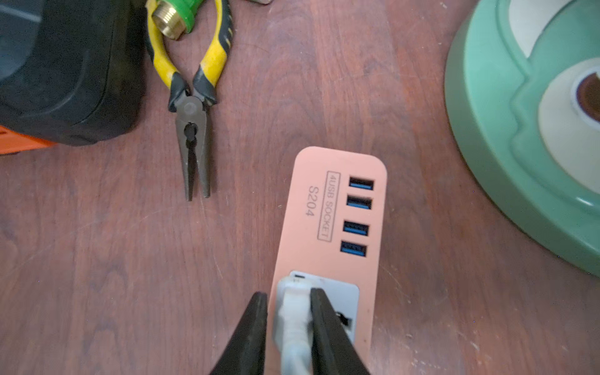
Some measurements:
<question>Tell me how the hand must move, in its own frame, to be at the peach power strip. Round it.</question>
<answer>2 cm right, then 2 cm up, then 1 cm forward.</answer>
